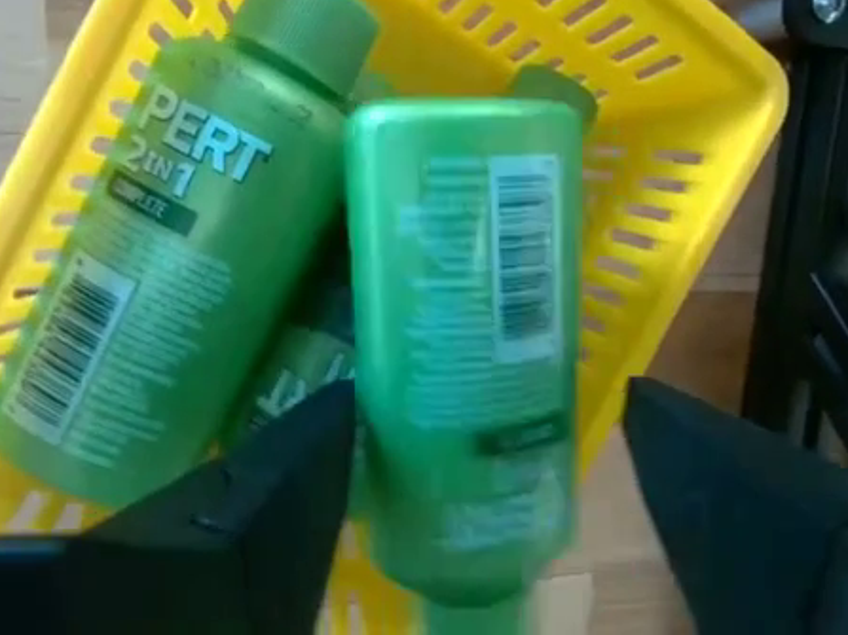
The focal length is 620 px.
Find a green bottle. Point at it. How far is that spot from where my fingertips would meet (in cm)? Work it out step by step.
Where the fingertips would meet: at (502, 398), depth ~ 10.9 cm
Green bottle: at (460, 332), depth ~ 9.2 cm
Ahead = object depth - fingertip depth = 9.2 - 10.9 = -1.7 cm
Right of the fingertips ~ -0.8 cm
Down from the fingertips ~ -1.3 cm
Total distance = sqrt(ahead**2 + right**2 + down**2) = sqrt((-1.7)**2 + (-0.8)**2 + (-1.3)**2) = 2.3 cm
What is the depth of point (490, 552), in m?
0.097
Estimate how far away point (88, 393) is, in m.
0.102
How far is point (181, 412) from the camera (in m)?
0.106
